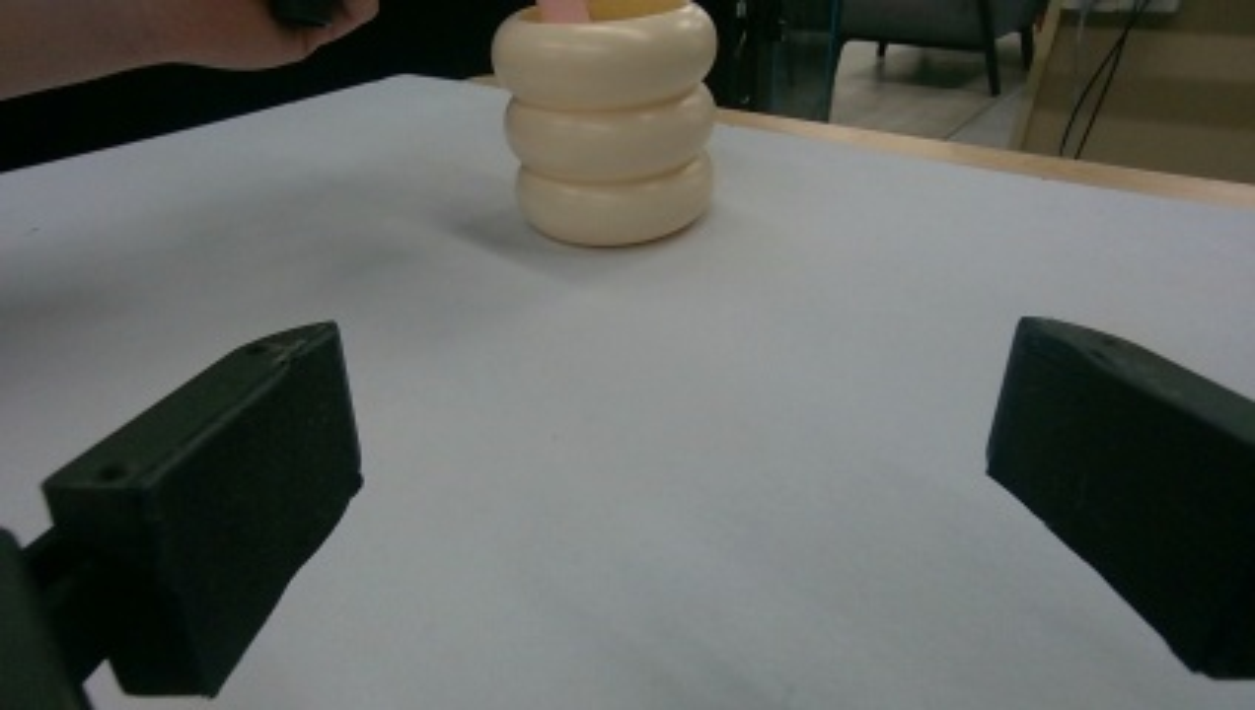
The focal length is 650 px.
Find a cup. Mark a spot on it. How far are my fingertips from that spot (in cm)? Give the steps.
Where the fingertips would meet: pixel (677, 392), depth ≈ 11.2 cm
Cup: pixel (611, 105), depth ≈ 27.2 cm
Forward = object depth - fingertip depth = 27.2 - 11.2 = 16.0 cm
Right of the fingertips ≈ -1.5 cm
Down from the fingertips ≈ -11.2 cm
Straight-line distance = √(forward² + right² + down²) = √(16.0² + (-1.5)² + (-11.2)²) = 19.6 cm
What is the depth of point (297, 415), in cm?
7.6
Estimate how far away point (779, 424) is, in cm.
20.5
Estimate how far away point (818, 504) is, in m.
0.177
